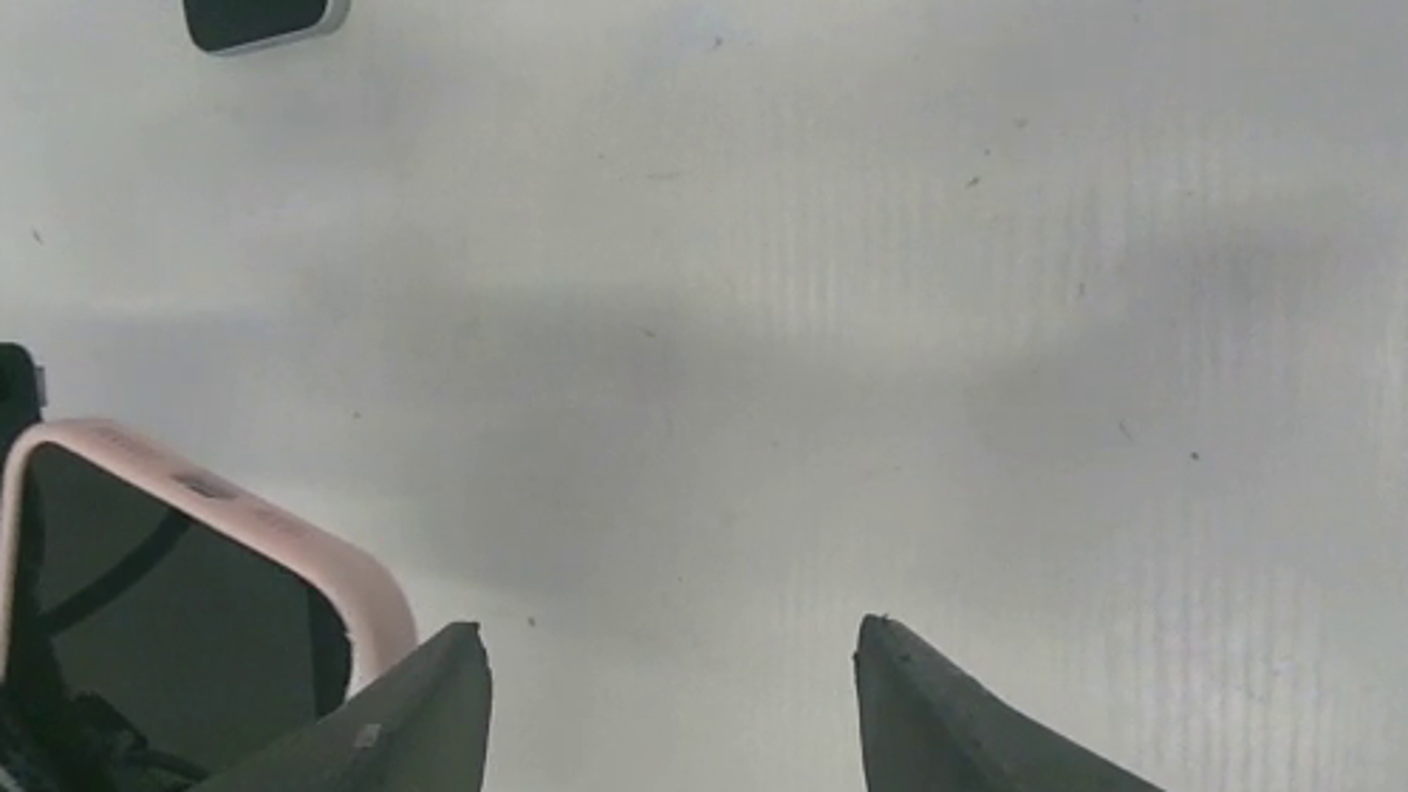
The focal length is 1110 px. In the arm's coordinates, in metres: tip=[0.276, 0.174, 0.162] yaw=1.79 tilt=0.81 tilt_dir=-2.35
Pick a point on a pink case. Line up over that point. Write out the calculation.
Pink case: pixel (354, 584)
Spot straight below the gripper: (979, 465)
Error right in the picture ≈ -0.037 m
Error up in the picture ≈ 0.008 m, after correcting for the viewing angle (in raw pixels, the point is below the landing spot)
Picture right, in the arm's axes = (cos(yaw), sin(yaw)) = (cos(1.79), sin(1.79)) = (-0.217, 0.976)
Picture up, in the arm's axes = (-sin(yaw), cos(yaw)) = (-0.976, -0.217)
Move = error right · picture right + error up · picture up = -0.037 · (-0.217, 0.976) + 0.008 · (-0.976, -0.217) = (0.000, -0.038) m
New position = tip + move = (0.276, 0.174) + (0.000, -0.038) = (0.276, 0.136) m
Distance to move = √(0.000² + (-0.038)²) = 0.038 m
Lined up before moving (within 0.02 m)? 0.038 ≥ 0.02, so no
